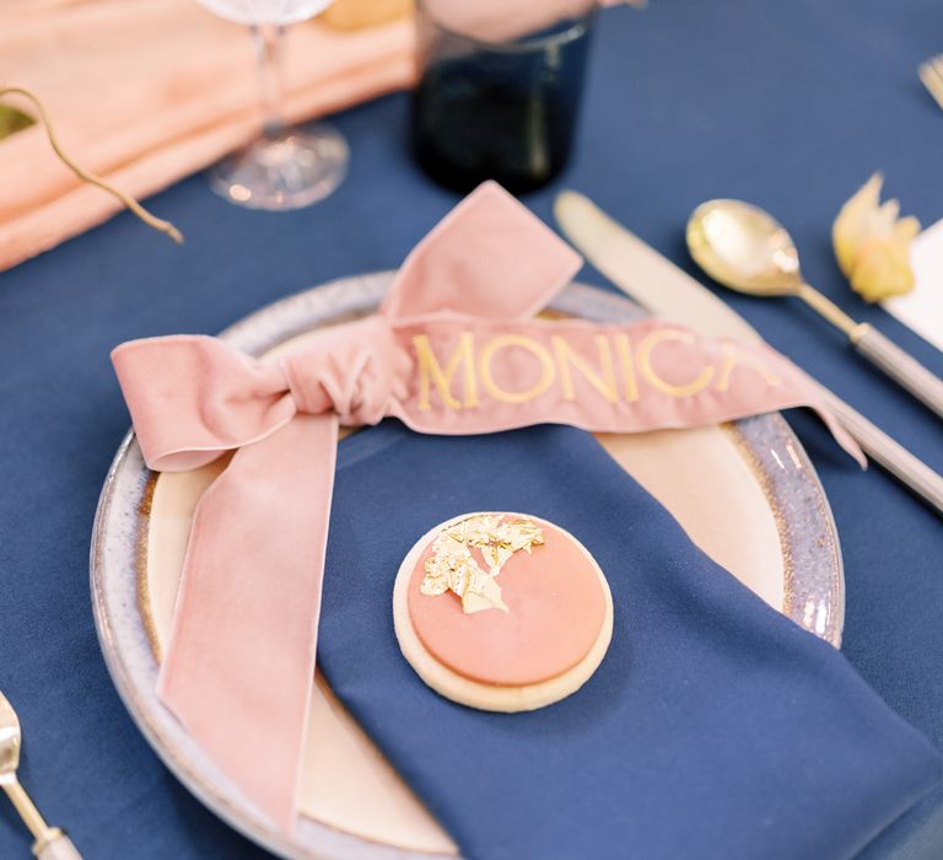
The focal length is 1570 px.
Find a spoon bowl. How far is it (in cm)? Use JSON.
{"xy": [744, 248], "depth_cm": 68.4}
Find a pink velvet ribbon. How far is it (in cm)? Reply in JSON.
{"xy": [370, 380], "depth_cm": 57.1}
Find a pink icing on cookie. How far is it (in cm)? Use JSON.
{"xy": [531, 618], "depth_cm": 50.8}
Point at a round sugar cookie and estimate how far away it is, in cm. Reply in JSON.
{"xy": [501, 612], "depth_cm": 50.9}
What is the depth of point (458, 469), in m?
0.572
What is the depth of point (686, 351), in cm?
59.7
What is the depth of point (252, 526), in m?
0.537
